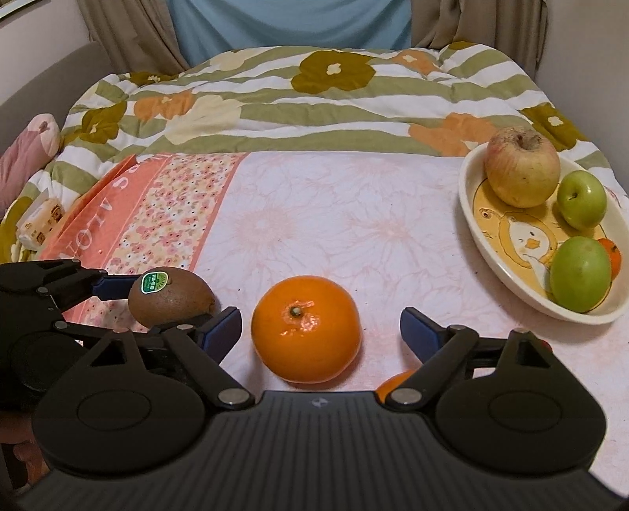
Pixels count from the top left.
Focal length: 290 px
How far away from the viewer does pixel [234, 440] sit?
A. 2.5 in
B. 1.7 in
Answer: B.
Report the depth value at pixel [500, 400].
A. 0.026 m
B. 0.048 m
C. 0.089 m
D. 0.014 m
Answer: B.
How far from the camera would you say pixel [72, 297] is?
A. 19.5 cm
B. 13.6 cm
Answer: B.
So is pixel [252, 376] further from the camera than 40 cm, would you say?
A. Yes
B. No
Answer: B.
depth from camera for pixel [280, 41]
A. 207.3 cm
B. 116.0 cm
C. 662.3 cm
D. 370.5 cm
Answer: B.
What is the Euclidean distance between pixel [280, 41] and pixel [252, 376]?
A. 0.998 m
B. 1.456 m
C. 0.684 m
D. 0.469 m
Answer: B.
